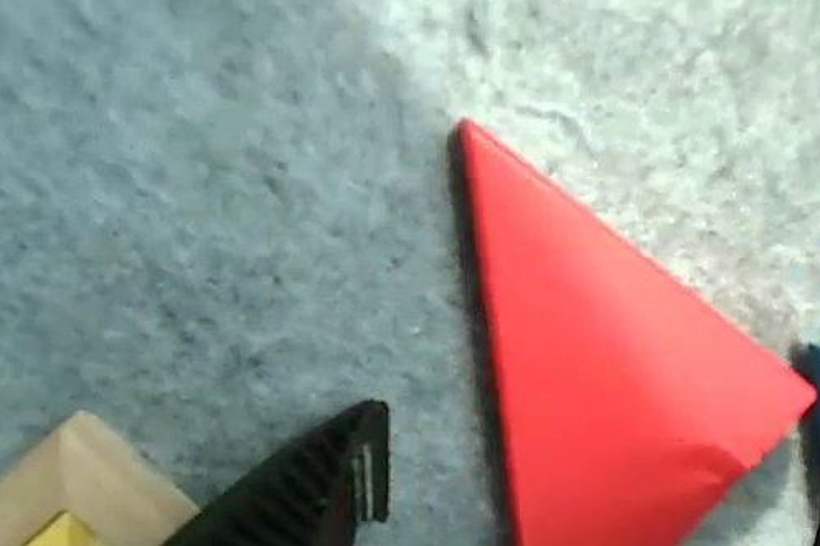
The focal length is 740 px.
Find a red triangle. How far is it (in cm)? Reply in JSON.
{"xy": [639, 403], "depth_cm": 11.3}
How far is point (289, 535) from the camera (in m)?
0.093
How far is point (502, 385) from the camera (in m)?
0.117
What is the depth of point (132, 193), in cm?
11.2
